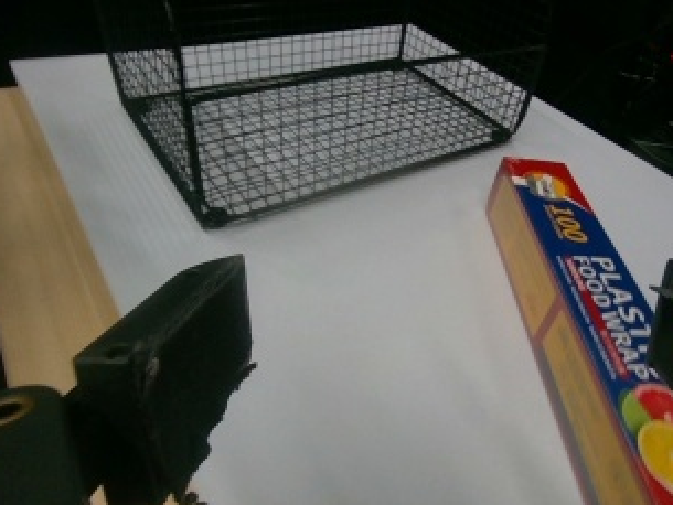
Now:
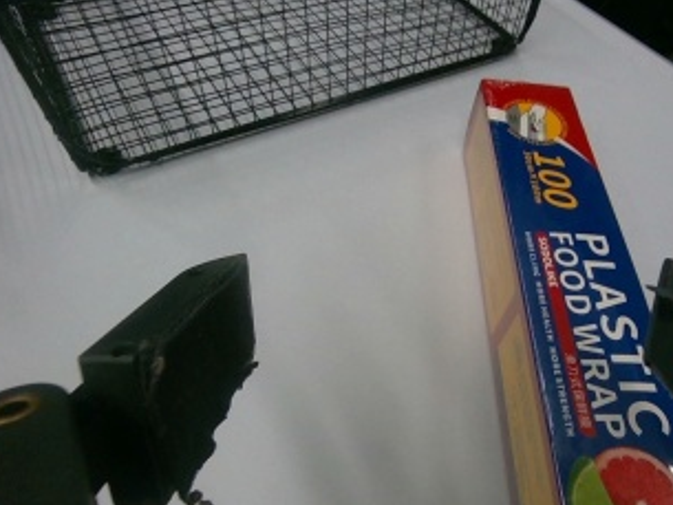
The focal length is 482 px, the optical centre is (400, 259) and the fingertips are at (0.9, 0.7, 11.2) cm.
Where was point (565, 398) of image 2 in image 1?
[605, 355]
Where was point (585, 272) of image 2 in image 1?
[602, 281]
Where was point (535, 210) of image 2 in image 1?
[559, 242]
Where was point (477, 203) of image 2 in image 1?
[506, 246]
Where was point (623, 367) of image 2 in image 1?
[638, 337]
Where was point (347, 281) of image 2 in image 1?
[415, 303]
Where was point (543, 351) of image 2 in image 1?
[585, 329]
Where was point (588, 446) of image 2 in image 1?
[626, 384]
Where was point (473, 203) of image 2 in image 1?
[501, 247]
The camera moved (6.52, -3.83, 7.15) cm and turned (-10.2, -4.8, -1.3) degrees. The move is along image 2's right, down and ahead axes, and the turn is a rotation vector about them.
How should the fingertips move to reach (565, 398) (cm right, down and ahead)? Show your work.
In image 1: (605, 355)
Lens distortion: small
Corrected for the turn = (605, 355) rotated by (10.2, 4.8, 1.3) degrees = (648, 275)
Shift in y = 275 - 398 = -123 px
Pixels from centre = 275 - 259 = 16 px
Depth = (focal length × move down - pixels from centre × move ahead) / shift = (482 × (-3.83) - 16 × 7.15) / (-123) = (-1846.06 - 114.4) / (-123) = -1960.46 / (-123) = 15.9 cm
Right of the camera = (x - centre x) × depth / focal length = (565 - 400) × 15.9 / 482 = 5.4 cm
Down from the camera = (y - centre y) × depth / focal length = (398 - 259) × 15.9 / 482 = 4.6 cm
Offset = (right, down, depth) - fingertips = (5.4, 4.6, 15.9) - (0.9, 0.7, 11.2) = (4.5, 3.9, 4.7) cm
Between the fingers? no
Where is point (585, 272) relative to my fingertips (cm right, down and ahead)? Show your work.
In image 1: (602, 281)
Lens distortion: small
Corrected for the turn = (602, 281) rotated by (10.2, 4.8, 1.3) degrees = (653, 199)
Shift in y = 199 - 272 = -73 px
Pixels from centre = 199 - 259 = -60 px
Depth = (focal length × move down - pixels from centre × move ahead) / shift = (482 × (-3.83) - (-60) × 7.15) / (-73) = (-1846.06 - (-429)) / (-73) = -1417.06 / (-73) = 19.4 cm
Right of the camera = (x - centre x) × depth / focal length = (585 - 400) × 19.4 / 482 = 7.4 cm
Down from the camera = (y - centre y) × depth / focal length = (272 - 259) × 19.4 / 482 = 0.5 cm
Offset = (right, down, depth) - fingertips = (7.4, 0.5, 19.4) - (0.9, 0.7, 11.2) = (6.5, -0.2, 8.2) cm
Between the fingers? no
